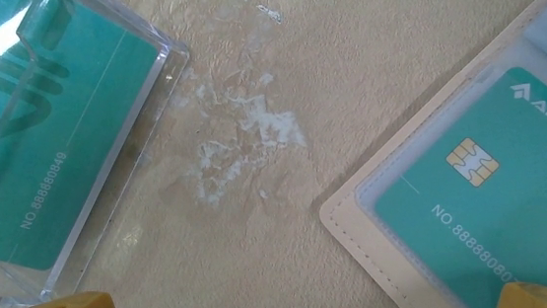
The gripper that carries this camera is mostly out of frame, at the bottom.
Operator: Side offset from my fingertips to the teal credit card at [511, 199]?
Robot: Right: 5.4 cm
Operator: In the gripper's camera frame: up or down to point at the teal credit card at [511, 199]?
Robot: Up
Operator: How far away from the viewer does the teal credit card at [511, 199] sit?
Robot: Approximately 9.9 cm
